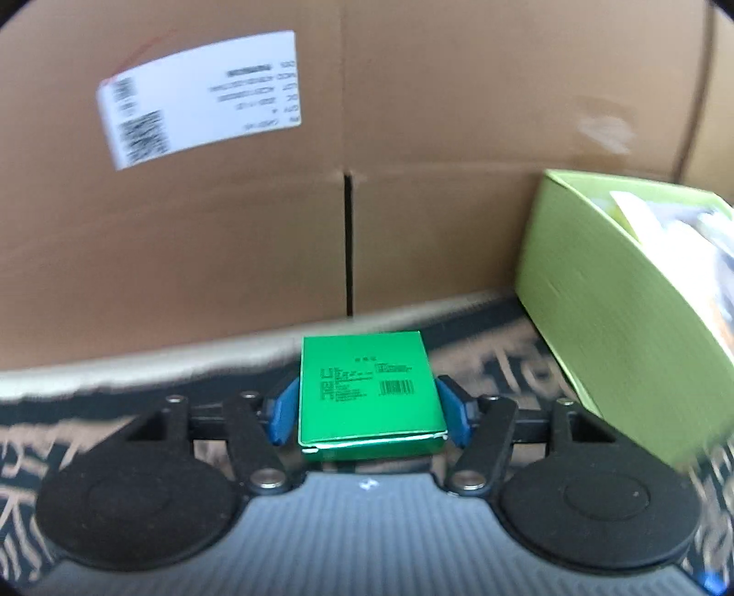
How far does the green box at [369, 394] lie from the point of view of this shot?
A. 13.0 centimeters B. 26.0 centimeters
A.
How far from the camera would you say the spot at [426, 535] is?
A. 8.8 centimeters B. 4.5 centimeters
B.
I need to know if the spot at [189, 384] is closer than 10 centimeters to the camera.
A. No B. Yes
A.
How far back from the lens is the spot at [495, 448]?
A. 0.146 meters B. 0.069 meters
B.
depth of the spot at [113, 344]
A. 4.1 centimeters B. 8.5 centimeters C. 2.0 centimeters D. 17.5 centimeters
D.
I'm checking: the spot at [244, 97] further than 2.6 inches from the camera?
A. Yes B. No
A.
